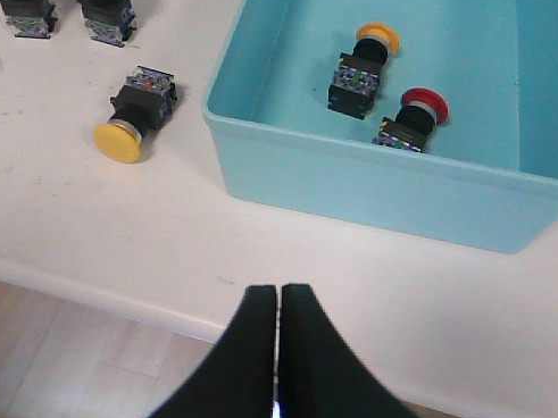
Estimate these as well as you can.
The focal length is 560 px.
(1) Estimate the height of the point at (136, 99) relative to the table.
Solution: 2.7 centimetres
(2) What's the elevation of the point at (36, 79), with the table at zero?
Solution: 0.0 centimetres
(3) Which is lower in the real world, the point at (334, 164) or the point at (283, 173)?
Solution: the point at (283, 173)
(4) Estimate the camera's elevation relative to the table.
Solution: 36.2 centimetres
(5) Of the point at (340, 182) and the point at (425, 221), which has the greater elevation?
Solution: the point at (340, 182)
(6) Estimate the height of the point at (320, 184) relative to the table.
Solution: 4.7 centimetres
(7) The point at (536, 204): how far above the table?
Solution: 8.0 centimetres
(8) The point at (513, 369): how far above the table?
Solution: 0.0 centimetres
